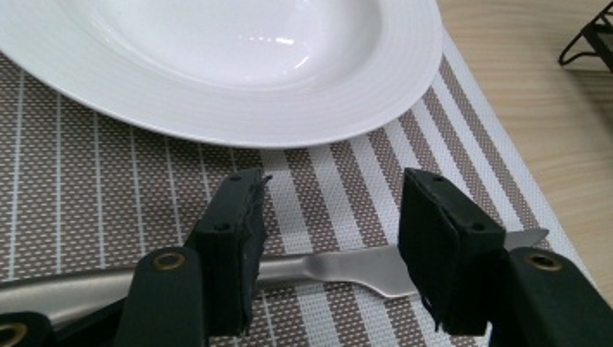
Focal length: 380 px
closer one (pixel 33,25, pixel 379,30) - pixel 33,25
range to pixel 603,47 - 24.9 centimeters
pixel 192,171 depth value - 14.8 centimeters
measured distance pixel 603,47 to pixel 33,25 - 31.4 centimeters
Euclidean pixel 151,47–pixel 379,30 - 10.9 centimeters
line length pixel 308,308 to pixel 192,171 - 6.9 centimeters
